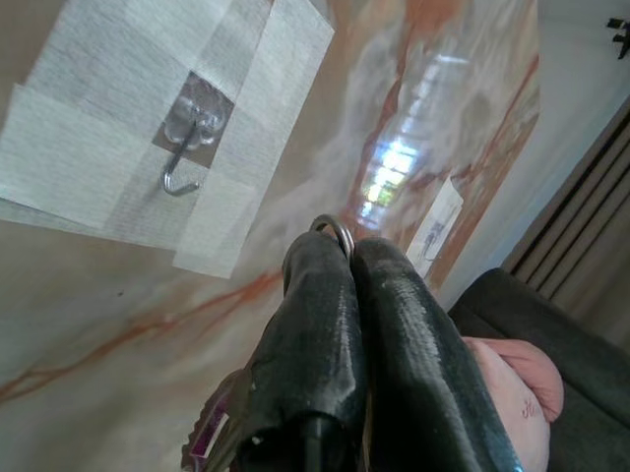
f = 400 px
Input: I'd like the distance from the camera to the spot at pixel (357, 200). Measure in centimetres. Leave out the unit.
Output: 24.3
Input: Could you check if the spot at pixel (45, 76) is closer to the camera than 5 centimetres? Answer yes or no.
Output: no
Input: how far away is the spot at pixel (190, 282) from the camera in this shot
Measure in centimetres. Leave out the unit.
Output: 16.5
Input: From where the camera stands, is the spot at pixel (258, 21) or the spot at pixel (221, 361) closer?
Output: spot at pixel (258, 21)
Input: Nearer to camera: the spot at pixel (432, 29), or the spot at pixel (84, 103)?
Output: spot at pixel (84, 103)
